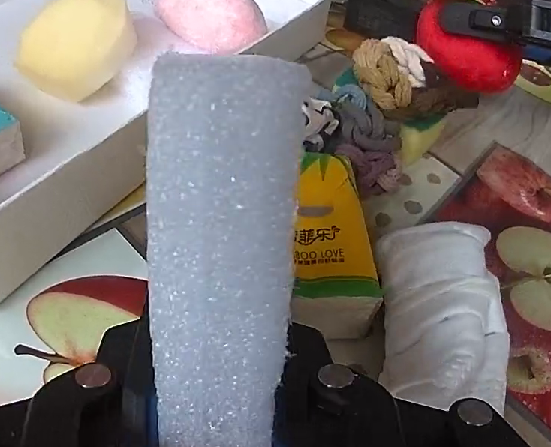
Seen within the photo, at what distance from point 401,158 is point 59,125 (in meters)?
0.174

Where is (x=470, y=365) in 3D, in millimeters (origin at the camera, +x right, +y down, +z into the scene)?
(55, 40, 117)

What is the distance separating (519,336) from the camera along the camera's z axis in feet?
0.562

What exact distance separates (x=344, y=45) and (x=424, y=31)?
101mm

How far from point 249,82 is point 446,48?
214 millimetres

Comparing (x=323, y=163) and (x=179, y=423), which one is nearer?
(x=179, y=423)

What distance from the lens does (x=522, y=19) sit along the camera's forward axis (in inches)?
6.99

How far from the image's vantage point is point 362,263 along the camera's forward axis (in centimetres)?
14.9

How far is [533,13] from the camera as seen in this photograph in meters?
0.168

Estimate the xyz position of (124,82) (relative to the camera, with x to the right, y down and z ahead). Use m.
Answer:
(-0.083, -0.078, 0.238)

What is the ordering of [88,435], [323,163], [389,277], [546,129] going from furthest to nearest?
[546,129], [323,163], [389,277], [88,435]

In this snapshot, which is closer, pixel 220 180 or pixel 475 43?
pixel 220 180

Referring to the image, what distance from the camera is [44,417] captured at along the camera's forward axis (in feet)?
0.208

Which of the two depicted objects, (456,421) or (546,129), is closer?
(456,421)

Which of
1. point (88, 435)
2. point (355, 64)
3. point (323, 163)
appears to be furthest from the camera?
point (355, 64)

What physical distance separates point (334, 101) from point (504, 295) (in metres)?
0.123

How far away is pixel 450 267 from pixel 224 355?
0.090 m

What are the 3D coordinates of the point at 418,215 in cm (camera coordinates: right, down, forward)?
(6.8, -0.3, 21.4)

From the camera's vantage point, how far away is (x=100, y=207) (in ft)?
0.567

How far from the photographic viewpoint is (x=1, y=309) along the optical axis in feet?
0.471

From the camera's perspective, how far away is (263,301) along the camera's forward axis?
6.9 centimetres

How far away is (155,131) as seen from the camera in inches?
2.56
